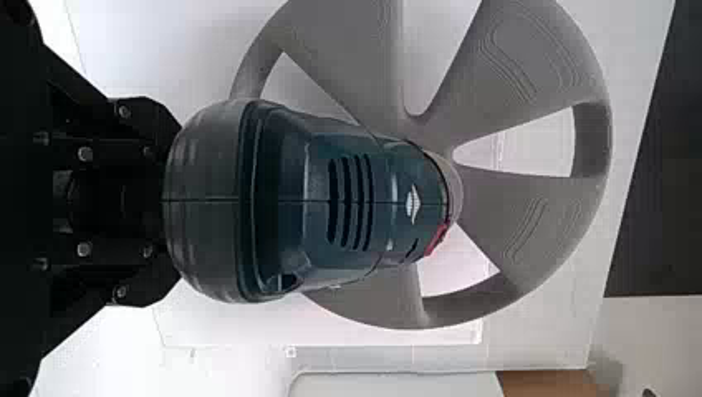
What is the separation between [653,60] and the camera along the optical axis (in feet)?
2.833

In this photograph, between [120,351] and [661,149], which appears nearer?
[120,351]

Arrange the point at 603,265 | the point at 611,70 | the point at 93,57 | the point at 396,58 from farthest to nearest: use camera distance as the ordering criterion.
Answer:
the point at 603,265 > the point at 611,70 > the point at 93,57 > the point at 396,58

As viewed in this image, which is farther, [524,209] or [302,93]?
[302,93]

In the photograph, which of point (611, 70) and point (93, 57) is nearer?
point (93, 57)

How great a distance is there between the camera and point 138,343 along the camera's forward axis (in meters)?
0.412

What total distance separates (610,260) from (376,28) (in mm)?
1147

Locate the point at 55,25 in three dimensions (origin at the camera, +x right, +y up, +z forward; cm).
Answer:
(-25.9, 15.4, 31.2)

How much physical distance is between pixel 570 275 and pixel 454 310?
95.5 centimetres

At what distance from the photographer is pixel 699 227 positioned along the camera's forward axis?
3.517ft

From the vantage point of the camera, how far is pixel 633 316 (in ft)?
4.032

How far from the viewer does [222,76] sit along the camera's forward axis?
1.110 feet

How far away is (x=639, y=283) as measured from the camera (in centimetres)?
114.9

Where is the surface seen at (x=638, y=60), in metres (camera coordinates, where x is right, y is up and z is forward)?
(0.701, 0.343, 0.862)

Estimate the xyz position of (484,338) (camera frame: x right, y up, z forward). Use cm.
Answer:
(43.6, -44.6, 115.4)

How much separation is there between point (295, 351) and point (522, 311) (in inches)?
28.99

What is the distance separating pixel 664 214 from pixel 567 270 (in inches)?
13.11

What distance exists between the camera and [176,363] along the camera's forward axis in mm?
493

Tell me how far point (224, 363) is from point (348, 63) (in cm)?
60.5

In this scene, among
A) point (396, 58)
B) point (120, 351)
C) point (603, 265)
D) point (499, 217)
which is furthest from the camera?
point (603, 265)

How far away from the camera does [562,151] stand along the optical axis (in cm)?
93.5

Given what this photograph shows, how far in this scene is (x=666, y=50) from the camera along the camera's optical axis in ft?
2.890

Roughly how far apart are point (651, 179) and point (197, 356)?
1.226 m
